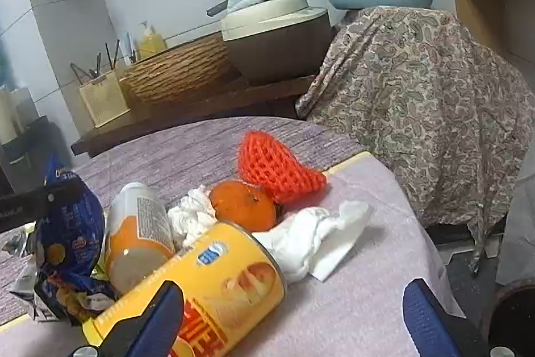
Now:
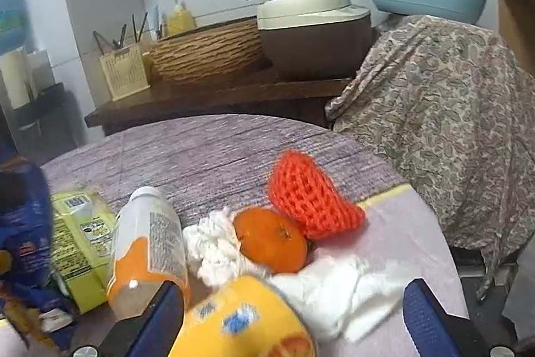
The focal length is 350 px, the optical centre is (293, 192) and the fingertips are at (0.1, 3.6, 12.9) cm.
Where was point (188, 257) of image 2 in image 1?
[174, 232]
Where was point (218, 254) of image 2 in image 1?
[199, 227]
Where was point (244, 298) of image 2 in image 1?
[215, 237]
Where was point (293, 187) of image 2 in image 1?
[256, 158]
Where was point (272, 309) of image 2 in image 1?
[240, 245]
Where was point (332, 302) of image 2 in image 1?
[297, 245]
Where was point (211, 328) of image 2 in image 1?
[188, 263]
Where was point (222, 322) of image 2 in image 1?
[197, 257]
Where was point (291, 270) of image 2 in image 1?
[262, 230]
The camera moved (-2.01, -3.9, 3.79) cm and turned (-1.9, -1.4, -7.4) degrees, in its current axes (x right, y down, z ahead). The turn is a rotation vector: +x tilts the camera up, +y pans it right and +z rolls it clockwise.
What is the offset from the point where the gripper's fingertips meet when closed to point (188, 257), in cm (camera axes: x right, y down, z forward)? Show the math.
In image 1: (174, 232)
Lens distortion: small
Without the rotation = (174, 232) rotated by (1.9, 1.4, 7.4) degrees = (180, 205)
Shift in y = 205 − 257 = -52 px
Pixels from centre = 205 − 192 = 13 px
Depth = (focal length × move down − pixels from centre × move ahead) ÷ shift = (350 × (-3.9) − 13 × 3.79) ÷ (-52) = (-1365 − 49.27) ÷ (-52) = -1414.27 ÷ (-52) = 27.2 cm
Right of the camera ≈ -8.5 cm
Down from the camera ≈ 5.3 cm
From the fingertips = (right, down, depth) − fingertips = (-8.5, 5.3, 27.2) − (0.1, 3.6, 12.9) = (-8.6, 1.7, 14.3) cm
If I closed now, would that point be between the fingertips? no
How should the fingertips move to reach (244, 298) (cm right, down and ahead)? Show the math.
In image 1: (215, 237)
Lens distortion: small
Without the rotation = (215, 237) rotated by (1.9, 1.4, 7.4) degrees = (220, 215)
Shift in y = 215 − 298 = -83 px
Pixels from centre = 215 − 192 = 23 px
Depth = (focal length × move down − pixels from centre × move ahead) ÷ shift = (350 × (-3.9) − 23 × 3.79) ÷ (-83) = (-1365 − 87.17) ÷ (-83) = -1452.17 ÷ (-83) = 17.5 cm
Right of the camera ≈ -2.6 cm
Down from the camera ≈ 5.5 cm
From the fingertips = (right, down, depth) − fingertips = (-2.6, 5.5, 17.5) − (0.1, 3.6, 12.9) = (-2.7, 1.9, 4.6) cm
If I closed now, would that point be between the fingertips? no
